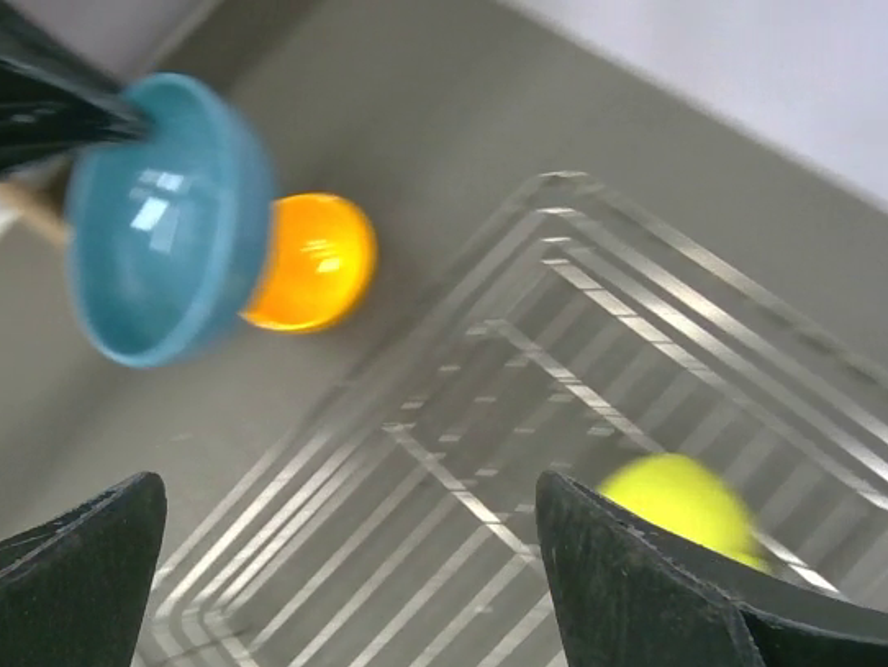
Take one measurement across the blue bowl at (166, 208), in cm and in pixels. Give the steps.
Real size ~ 11.2 cm
Edge pixels: (146, 366), (189, 78)
Apparent size = sqrt((189 - 146)**2 + (366 - 78)**2) = 291 px
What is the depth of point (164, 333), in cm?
28.0
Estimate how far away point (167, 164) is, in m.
0.28
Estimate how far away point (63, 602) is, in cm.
9.8
